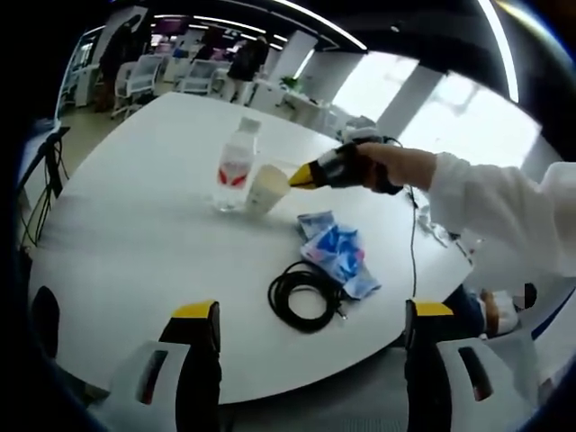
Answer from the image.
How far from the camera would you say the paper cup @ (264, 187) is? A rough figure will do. Somewhere near 32 cm.
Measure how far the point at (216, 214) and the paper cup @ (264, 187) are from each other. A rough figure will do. The distance is about 10 cm.
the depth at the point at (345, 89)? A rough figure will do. 352 cm or so.
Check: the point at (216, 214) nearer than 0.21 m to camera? no
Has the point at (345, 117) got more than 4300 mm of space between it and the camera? no
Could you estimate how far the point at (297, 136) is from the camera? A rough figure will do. I'd estimate 89 cm.
